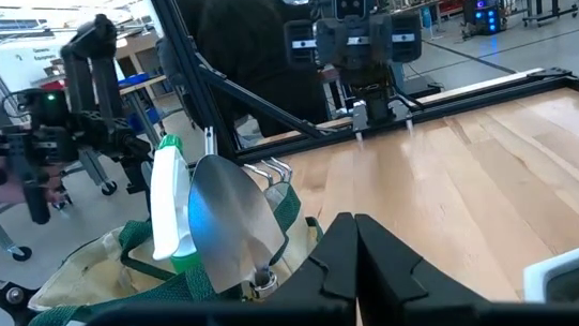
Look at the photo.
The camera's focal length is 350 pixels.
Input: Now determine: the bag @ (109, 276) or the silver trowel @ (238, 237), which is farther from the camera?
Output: bag
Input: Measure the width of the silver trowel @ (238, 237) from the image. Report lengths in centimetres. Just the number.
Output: 4.4
